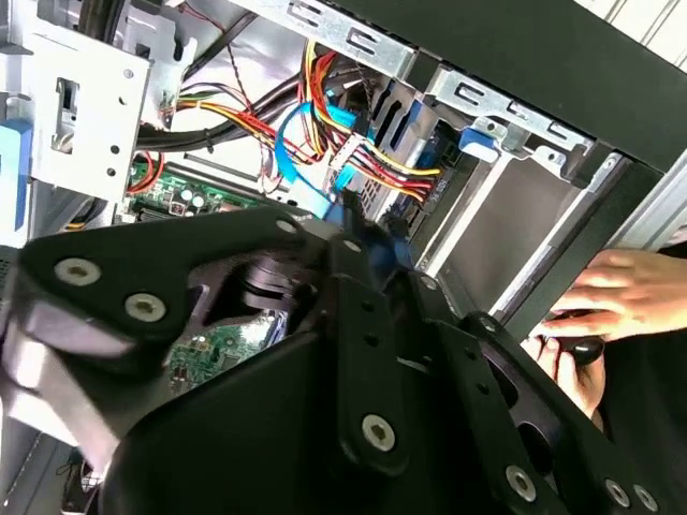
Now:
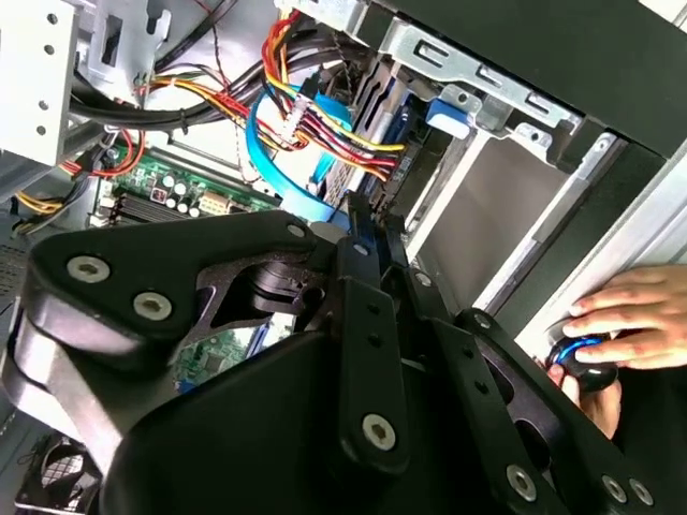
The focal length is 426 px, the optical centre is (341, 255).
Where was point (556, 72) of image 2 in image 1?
[575, 106]
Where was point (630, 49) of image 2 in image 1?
[637, 86]
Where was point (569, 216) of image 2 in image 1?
[581, 224]
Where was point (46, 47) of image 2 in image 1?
[121, 98]
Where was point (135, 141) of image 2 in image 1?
[155, 158]
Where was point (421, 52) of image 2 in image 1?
[461, 92]
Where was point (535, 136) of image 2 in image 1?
[551, 156]
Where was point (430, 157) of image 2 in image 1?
[460, 177]
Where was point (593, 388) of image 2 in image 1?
[582, 363]
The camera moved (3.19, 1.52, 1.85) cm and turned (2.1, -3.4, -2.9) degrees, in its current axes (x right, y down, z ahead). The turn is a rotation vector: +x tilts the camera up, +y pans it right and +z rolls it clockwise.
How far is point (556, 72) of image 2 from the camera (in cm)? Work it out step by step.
Match in image 1: (575, 106)
Lens distortion: small
Corrected for the turn = (575, 106) rotated by (-2.1, 3.4, 2.9) degrees = (613, 131)
Parallax in y = 131 - 72 = 59 px
Pixels from centre = 131 - 255 = -124 px
Depth = (focal length * move down - pixels from centre * move ahead) / parallax = (426 * 1.52 - (-124) * 1.85) / 59 = (647.52 - (-229.4)) / 59 = 876.92 / 59 = 14.9 cm
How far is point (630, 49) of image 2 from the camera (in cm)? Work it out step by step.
Match in image 1: (637, 86)
Lens distortion: small
Corrected for the turn = (637, 86) rotated by (-2.1, 3.4, 2.9) degrees = (680, 113)
Parallax in y = 113 - 49 = 64 px
Pixels from centre = 113 - 255 = -142 px
Depth = (focal length * move down - pixels from centre * move ahead) / parallax = (426 * 1.52 - (-142) * 1.85) / 64 = (647.52 - (-262.7)) / 64 = 910.22 / 64 = 14.2 cm
